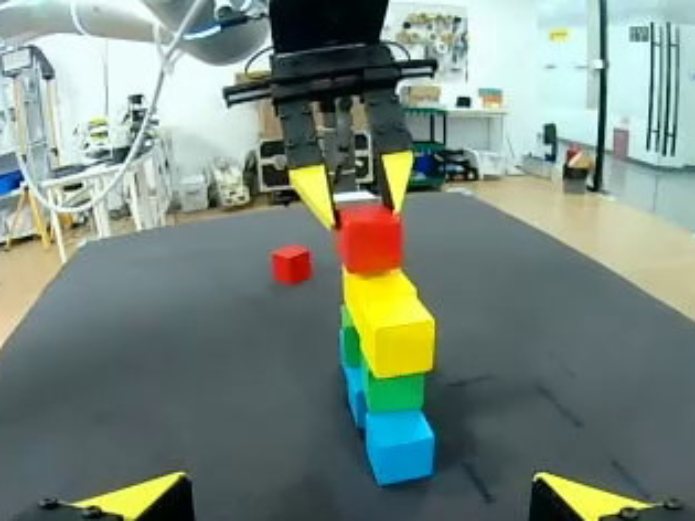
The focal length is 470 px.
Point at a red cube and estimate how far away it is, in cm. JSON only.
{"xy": [371, 232], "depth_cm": 24.8}
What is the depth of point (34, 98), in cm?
306.2
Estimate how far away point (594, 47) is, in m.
3.614
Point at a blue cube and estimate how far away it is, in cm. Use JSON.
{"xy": [400, 438], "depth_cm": 23.4}
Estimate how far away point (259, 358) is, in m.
0.353
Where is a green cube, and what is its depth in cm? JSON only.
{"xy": [391, 394], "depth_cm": 24.3}
